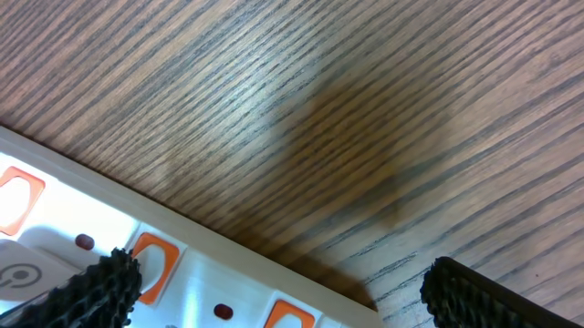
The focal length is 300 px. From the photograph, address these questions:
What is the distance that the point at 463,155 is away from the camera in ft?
0.35

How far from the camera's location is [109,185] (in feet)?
0.38

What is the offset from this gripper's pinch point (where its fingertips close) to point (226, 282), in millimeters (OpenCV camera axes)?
(-22, 7, 8)

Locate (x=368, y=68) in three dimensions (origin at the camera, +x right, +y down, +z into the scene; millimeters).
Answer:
(28, -34, 106)

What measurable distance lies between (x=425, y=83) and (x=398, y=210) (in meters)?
0.05

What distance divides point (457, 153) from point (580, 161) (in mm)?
43

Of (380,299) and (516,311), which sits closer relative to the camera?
(516,311)

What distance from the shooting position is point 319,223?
11.8 cm

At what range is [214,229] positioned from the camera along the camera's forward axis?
0.12 meters

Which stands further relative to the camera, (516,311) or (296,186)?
(296,186)

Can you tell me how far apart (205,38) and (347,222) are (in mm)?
88

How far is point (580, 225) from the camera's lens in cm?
10.9

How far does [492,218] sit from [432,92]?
53 millimetres

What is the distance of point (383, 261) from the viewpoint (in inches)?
4.66

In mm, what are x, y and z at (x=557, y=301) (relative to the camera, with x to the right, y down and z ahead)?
(105, 54, 115)

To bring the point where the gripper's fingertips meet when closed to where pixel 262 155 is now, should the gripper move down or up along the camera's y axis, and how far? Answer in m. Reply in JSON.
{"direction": "up", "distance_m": 0.038}

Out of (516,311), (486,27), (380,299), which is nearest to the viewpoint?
(516,311)

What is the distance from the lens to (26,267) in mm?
85

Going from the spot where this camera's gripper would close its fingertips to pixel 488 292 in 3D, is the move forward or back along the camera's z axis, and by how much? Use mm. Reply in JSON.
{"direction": "back", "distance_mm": 25}

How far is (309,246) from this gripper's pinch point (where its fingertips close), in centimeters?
2.7

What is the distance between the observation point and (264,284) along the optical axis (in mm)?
104

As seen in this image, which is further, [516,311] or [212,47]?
[212,47]

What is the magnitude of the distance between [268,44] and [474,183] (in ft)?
0.30

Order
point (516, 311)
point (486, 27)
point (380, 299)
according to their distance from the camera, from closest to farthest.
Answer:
point (516, 311) → point (486, 27) → point (380, 299)

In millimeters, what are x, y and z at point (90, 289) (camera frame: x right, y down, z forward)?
(-48, 31, 72)

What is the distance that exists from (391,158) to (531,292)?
3.06 inches

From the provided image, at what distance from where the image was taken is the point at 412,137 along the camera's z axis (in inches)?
4.28
